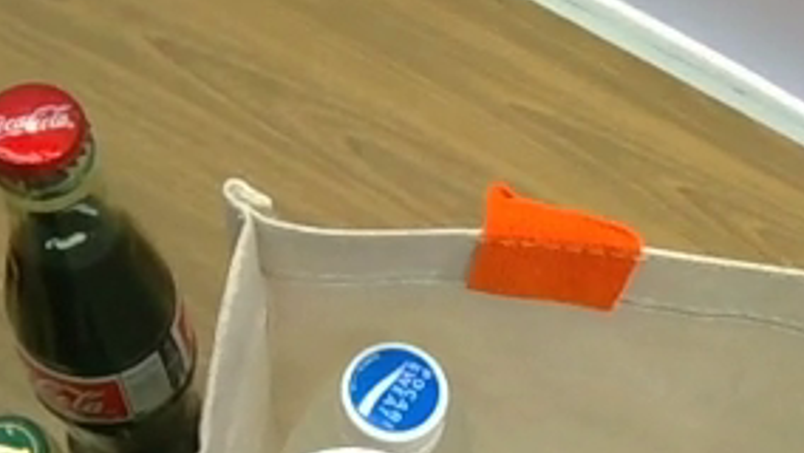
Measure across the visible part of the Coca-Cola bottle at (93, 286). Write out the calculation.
Physical span ≈ 4.9 cm
Opposite edges: (10, 314), (163, 263)
Span in pixels = √((163 - 10)² + (314 - 263)²) = 161 px
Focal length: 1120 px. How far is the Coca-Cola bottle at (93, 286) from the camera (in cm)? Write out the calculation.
Distance = focal length × physical span / span in pixels = 1120 × 4.9 / 161 = 34.1 cm
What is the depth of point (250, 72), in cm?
58.8
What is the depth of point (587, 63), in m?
0.614
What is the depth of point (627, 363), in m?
0.337
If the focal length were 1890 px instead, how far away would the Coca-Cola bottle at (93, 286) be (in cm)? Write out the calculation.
Distance = focal length × physical span / span in pixels = 1890 × 4.9 / 161 = 57.5 cm
